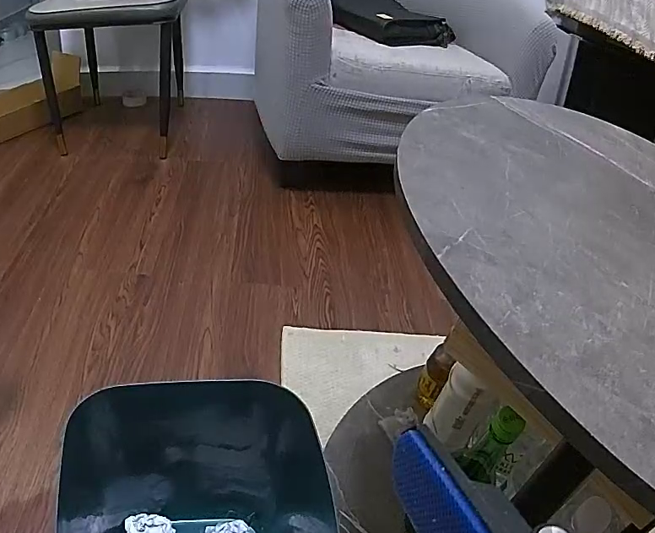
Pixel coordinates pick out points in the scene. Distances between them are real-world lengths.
[request] Let me check the distance from the spot at pixel column 432, row 383 to the spot at pixel column 465, row 37.
[reply] 106.4 centimeters
[request] Report the point-to-point distance between the spot at pixel column 132, row 437 and the spot at pixel column 139, row 191.
[reply] 85.3 centimeters
[request] Tell me the distance between the camera and the spot at pixel column 615, row 402.
[reply] 19.8 centimeters
[request] Guess how far the spot at pixel column 78, row 426 is from the lens.
[reply] 40.6 centimeters
